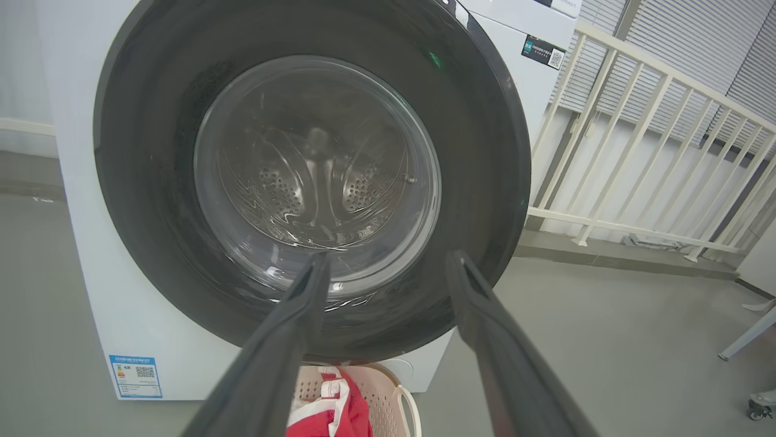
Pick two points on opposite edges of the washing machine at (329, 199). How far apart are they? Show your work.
Physical size ≈ 57.0 cm
Edge pixels: (67, 199), (527, 199)
Size in the image = 527 - 67 = 460 px
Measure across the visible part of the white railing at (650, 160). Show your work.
Physical size ≈ 81.8 cm
Edge pixels: (617, 231), (690, 77)
Size in the image = √((690 - 617)² + (231 - 77)²) = 170 px
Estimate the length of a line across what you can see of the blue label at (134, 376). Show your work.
Physical size ≈ 7.3 cm
Edge pixels: (114, 376), (158, 377)
Size in the image = √((158 - 114)² + (377 - 376)²) = 44 px
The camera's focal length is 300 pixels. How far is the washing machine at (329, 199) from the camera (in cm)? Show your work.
Distance = focal length · physical size / size in the image = 300 · 57.0 / 460 = 37.2 cm
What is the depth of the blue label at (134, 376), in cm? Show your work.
Distance = focal length · physical size / size in the image = 300 · 7.3 / 44 = 49.8 cm
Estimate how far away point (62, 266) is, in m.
0.65
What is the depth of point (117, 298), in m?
0.41
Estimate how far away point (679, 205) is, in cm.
167.1
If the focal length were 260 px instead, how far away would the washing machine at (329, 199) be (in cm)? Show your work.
Distance = focal length · physical size / size in the image = 260 · 57.0 / 460 = 32.2 cm
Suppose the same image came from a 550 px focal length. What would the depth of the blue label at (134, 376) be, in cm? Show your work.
Distance = focal length · physical size / size in the image = 550 · 7.3 / 44 = 91.2 cm
